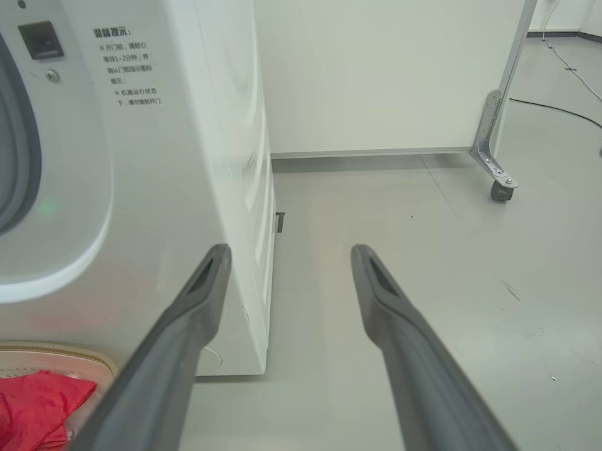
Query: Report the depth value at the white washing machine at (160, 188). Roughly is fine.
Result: 22 centimetres.
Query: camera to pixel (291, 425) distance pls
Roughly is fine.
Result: 41 centimetres.
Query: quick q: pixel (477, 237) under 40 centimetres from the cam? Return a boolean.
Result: False
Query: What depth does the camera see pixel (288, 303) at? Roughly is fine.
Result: 57 centimetres.
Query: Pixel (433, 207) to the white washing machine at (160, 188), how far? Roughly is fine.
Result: 72 centimetres.
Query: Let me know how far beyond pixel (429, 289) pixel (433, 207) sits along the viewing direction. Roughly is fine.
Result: 20 centimetres.
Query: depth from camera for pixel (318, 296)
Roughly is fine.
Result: 58 centimetres.
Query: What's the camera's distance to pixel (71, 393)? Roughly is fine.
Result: 35 centimetres.
